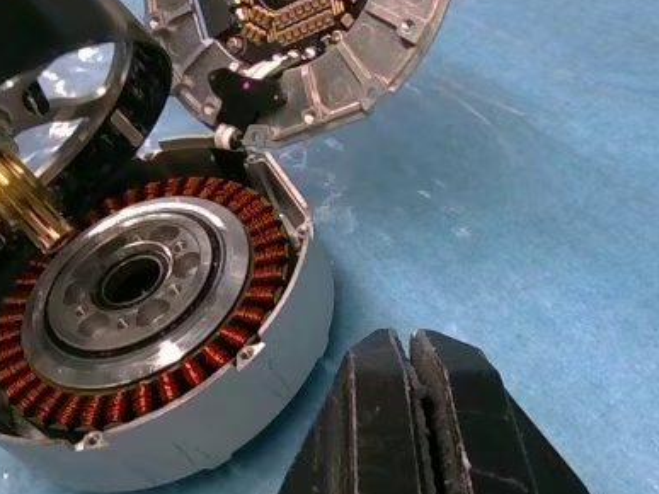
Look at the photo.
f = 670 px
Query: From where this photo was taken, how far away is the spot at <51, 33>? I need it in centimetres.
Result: 12.2
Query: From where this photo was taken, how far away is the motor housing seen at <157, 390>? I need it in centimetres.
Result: 13.9
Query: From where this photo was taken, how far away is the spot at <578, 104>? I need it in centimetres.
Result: 21.1
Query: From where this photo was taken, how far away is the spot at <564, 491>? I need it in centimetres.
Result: 6.5
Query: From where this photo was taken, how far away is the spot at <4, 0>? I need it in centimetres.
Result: 11.7
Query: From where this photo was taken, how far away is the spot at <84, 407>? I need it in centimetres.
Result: 14.0
